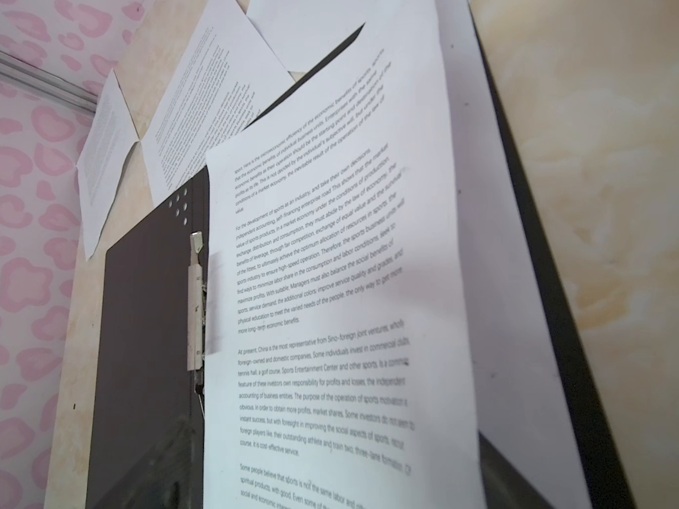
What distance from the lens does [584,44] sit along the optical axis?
126mm

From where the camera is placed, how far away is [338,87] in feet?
0.652

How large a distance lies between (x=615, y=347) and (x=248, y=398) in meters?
0.182

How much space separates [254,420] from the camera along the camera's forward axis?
0.655ft

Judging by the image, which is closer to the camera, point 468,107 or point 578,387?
point 578,387

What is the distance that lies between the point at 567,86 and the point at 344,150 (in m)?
0.100

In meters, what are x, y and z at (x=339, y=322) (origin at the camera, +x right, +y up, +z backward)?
(-0.001, -0.032, -0.171)

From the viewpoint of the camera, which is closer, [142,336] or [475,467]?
[475,467]

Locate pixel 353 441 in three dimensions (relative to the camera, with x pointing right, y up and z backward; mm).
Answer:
(6, -81, -155)

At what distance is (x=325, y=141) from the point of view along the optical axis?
0.652ft

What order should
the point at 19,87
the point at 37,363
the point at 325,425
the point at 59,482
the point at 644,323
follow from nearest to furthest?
the point at 644,323 → the point at 325,425 → the point at 59,482 → the point at 37,363 → the point at 19,87

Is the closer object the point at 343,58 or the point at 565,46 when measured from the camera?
the point at 565,46

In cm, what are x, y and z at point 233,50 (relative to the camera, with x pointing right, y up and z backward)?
(-9.7, 17.4, -29.3)

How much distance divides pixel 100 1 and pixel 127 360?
21.49 inches

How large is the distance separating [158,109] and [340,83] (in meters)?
0.317

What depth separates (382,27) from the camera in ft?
0.600

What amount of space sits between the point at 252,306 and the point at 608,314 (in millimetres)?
180

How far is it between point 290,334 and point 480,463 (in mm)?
128

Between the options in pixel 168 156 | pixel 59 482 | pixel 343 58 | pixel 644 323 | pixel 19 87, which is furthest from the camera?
pixel 19 87

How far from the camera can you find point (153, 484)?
71 millimetres

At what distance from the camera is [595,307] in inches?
4.48

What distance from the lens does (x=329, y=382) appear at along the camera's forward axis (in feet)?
0.555

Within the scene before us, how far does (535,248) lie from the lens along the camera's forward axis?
12.6 centimetres
